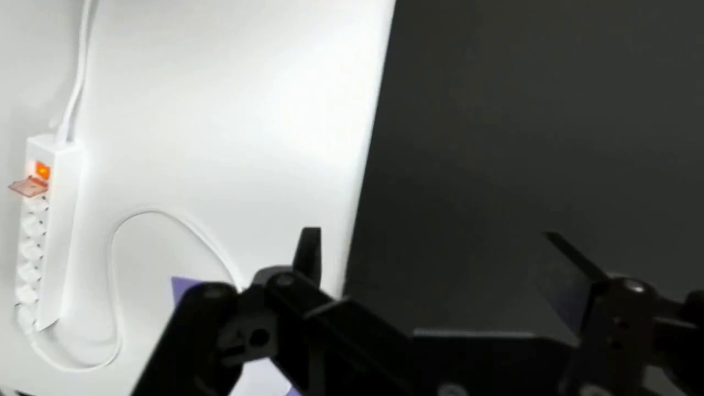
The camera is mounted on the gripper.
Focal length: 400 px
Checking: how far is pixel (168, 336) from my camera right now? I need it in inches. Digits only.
3.6
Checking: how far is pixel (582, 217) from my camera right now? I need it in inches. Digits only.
17.5
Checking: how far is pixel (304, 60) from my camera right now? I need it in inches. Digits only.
17.8
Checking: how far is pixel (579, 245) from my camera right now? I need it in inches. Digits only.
17.9
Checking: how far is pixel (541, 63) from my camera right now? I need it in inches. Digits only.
15.9
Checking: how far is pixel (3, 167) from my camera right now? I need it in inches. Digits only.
23.3
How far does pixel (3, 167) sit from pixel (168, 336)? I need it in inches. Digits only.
27.2
